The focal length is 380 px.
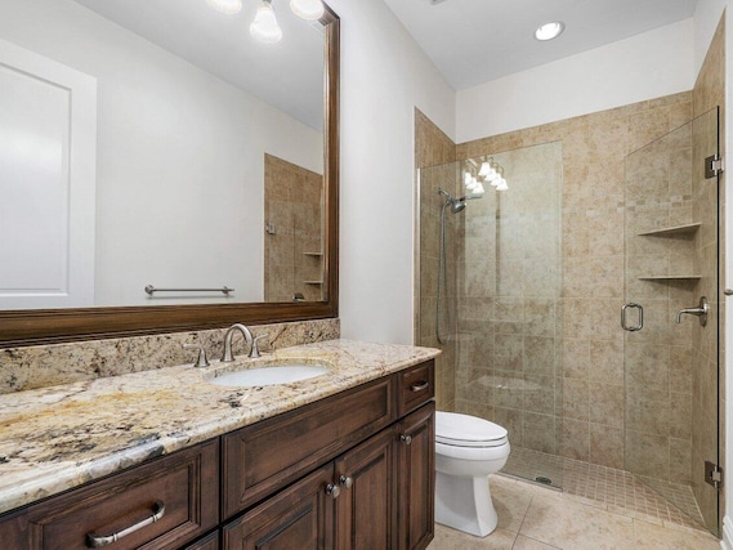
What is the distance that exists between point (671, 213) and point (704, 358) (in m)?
0.80

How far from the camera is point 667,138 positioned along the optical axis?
2.05m

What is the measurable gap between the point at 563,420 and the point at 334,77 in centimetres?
254

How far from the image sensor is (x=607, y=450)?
2390 millimetres

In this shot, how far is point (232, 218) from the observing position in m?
1.42

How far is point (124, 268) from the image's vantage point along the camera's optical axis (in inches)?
43.7

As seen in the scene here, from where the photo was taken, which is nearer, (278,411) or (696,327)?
(278,411)

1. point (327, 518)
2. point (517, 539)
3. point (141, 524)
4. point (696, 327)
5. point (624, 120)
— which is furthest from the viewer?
point (624, 120)

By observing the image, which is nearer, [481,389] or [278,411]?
[278,411]

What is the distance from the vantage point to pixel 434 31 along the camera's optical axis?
2381 mm

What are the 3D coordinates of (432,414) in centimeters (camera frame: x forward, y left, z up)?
(155, -27, -57)

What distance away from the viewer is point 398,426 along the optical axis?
1.33 m

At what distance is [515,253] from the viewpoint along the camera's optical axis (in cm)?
237

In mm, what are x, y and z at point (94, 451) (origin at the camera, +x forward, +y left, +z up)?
(590, 417, -272)

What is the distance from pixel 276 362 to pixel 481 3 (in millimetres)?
2229

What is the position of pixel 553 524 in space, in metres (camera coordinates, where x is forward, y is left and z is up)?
(1.83, -0.91, -1.21)

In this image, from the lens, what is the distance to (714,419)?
5.57 feet

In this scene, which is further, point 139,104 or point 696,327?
point 696,327

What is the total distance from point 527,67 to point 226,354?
280cm

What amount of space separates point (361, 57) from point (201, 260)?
1394 mm

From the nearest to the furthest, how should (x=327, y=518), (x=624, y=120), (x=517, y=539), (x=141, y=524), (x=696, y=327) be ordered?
(x=141, y=524) < (x=327, y=518) < (x=517, y=539) < (x=696, y=327) < (x=624, y=120)

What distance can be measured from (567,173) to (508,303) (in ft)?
3.31

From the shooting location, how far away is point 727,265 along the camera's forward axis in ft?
5.20
